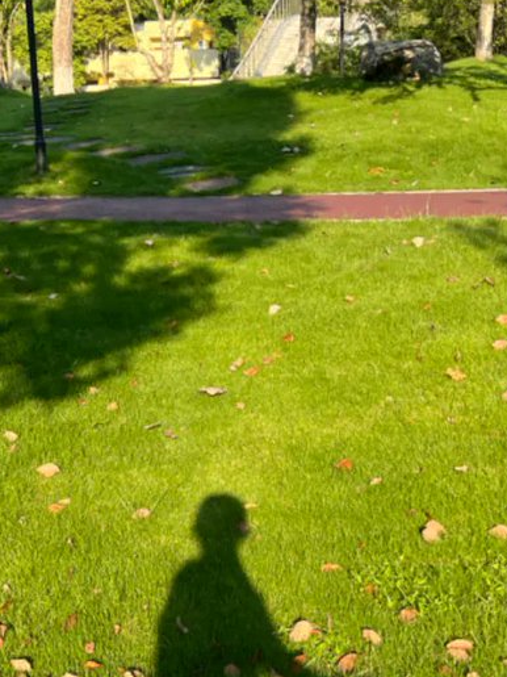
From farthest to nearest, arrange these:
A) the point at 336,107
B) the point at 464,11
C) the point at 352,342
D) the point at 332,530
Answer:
the point at 464,11, the point at 336,107, the point at 352,342, the point at 332,530

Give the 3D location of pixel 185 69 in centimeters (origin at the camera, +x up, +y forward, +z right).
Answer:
(1957, 7998, -502)

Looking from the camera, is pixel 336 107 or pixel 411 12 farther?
pixel 411 12

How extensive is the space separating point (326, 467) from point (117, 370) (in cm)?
241

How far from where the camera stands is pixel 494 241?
1119cm

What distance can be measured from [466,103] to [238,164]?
22.7 ft

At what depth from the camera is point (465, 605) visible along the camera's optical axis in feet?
16.5

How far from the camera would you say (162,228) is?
40.7ft

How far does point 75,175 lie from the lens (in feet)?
54.5

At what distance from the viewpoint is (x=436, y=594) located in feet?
16.8

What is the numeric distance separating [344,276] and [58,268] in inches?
115

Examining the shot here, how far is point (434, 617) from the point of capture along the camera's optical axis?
16.2ft

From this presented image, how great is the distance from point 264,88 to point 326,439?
21.1 meters

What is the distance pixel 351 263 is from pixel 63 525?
552 centimetres

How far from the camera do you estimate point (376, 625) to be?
193 inches

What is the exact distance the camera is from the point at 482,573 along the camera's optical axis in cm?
529

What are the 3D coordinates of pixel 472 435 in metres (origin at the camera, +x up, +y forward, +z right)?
(-0.67, 6.96, 1.49)

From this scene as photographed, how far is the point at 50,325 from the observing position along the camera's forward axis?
30.2 feet

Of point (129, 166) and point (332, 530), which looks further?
point (129, 166)

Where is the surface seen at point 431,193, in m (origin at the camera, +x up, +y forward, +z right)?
(2.03, 15.30, 2.56)

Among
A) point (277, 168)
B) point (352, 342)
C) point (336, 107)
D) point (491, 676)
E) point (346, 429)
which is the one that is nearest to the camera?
point (491, 676)

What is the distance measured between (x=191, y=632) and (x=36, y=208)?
998 cm
